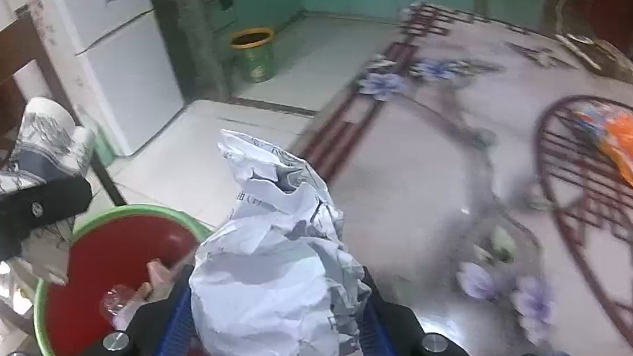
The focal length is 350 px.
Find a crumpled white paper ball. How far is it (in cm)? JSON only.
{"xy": [279, 278], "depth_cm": 9.2}
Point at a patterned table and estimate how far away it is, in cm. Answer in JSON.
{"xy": [473, 168], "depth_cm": 29.0}
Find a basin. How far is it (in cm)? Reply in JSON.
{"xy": [124, 260], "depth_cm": 46.1}
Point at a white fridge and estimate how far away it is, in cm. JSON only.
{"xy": [90, 21], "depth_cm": 123.1}
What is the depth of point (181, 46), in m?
1.77
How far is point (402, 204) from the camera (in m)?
0.28
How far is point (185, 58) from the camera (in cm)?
183.9
